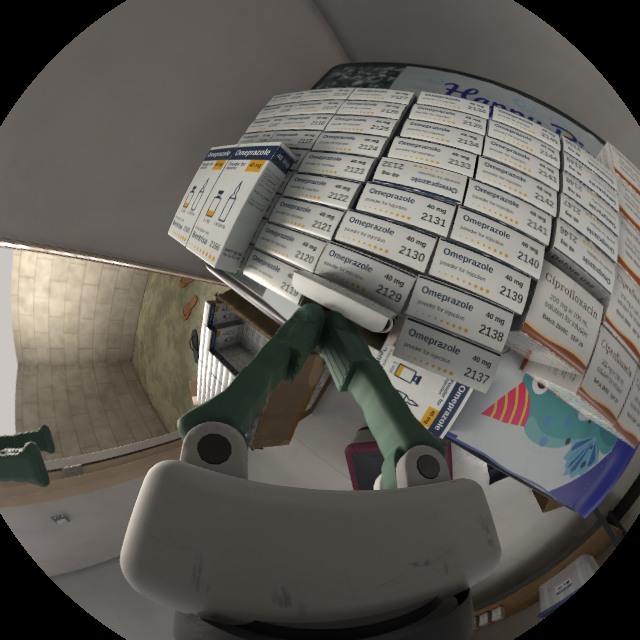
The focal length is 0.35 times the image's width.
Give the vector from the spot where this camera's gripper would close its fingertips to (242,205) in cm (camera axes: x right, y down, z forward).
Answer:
(-6.1, -9.4, 1.8)

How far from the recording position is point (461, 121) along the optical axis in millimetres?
102

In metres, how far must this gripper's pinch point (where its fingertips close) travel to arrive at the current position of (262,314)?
0.431

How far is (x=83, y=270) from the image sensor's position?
4.254 feet

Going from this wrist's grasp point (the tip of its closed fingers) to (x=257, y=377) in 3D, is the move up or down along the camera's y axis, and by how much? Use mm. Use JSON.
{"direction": "down", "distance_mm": 17}

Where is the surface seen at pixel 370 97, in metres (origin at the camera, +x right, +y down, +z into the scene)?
(0.048, -0.212, 0.136)

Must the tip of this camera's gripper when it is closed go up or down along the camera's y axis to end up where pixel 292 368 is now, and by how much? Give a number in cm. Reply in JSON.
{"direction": "down", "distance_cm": 1.8}

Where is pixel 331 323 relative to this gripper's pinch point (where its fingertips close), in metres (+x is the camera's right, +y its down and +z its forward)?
(0.006, -0.002, -0.015)

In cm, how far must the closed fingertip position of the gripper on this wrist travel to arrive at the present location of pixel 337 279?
3.3

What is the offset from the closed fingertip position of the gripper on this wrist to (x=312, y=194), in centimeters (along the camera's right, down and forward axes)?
(-0.6, -10.1, 2.0)

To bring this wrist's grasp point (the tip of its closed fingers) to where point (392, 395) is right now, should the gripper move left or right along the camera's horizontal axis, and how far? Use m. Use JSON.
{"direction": "right", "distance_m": 0.029}

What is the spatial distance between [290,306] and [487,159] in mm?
274

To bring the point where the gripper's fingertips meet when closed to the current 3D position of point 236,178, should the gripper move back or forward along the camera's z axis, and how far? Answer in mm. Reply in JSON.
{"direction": "forward", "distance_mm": 26}

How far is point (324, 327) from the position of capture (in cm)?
12.4

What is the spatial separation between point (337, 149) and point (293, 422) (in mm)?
664

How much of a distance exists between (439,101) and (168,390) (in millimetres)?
2376

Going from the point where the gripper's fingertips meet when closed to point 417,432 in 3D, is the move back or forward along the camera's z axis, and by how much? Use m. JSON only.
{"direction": "back", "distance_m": 0.065}

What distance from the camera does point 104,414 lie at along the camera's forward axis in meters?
1.362

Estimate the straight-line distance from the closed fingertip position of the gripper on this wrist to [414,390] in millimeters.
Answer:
135

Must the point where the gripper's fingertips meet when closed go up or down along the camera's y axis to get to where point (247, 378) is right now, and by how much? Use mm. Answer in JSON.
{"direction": "down", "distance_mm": 17}
